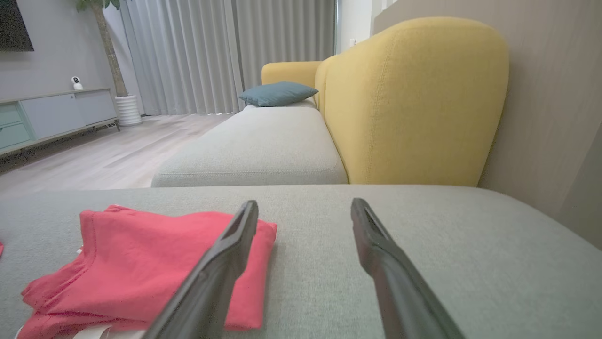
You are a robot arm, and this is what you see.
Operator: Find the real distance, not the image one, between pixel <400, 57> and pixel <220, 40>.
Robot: In the real scene, pixel <400, 57> and pixel <220, 40> are separated by 3.565 m, point to point.
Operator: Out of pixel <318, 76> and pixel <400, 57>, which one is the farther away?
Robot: Of pixel <318, 76> and pixel <400, 57>, the one with the larger depth is pixel <318, 76>.
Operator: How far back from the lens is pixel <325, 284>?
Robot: The image puts pixel <325, 284> at a depth of 0.226 m.
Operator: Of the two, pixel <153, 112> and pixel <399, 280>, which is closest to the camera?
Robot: In this photo, of pixel <153, 112> and pixel <399, 280>, the one closer to the camera is pixel <399, 280>.
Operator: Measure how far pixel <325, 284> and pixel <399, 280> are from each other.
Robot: The distance separating pixel <325, 284> and pixel <399, 280> is roughly 0.172 m.
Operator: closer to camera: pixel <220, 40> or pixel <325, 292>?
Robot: Looking at pixel <220, 40> and pixel <325, 292>, what sits nearer the lens is pixel <325, 292>.
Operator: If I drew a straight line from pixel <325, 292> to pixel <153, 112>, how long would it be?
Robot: distance from pixel <325, 292> to pixel <153, 112> is roughly 4.356 m
